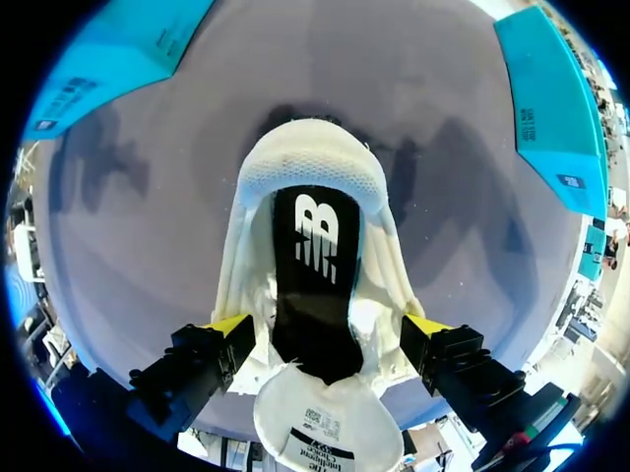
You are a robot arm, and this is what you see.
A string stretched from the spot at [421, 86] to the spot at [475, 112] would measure 3.1 inches.
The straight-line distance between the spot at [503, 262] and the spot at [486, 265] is 1.8 inches.
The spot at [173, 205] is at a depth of 5.7 inches.
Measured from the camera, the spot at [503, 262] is 8.7 inches away.
